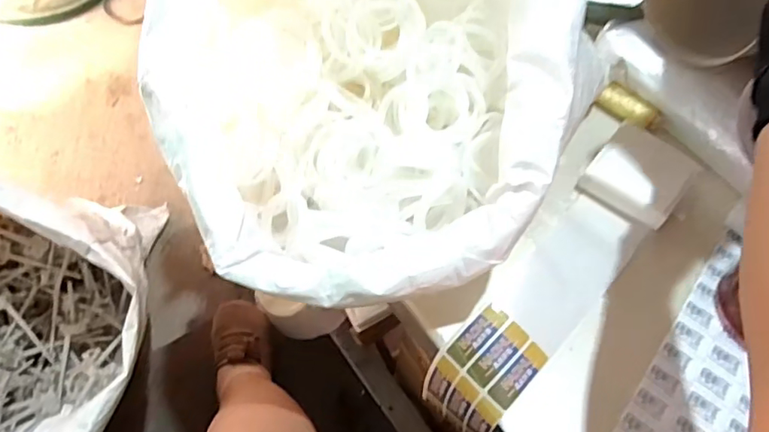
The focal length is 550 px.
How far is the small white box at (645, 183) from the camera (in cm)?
58.3
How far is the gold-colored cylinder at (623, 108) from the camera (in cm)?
64.3
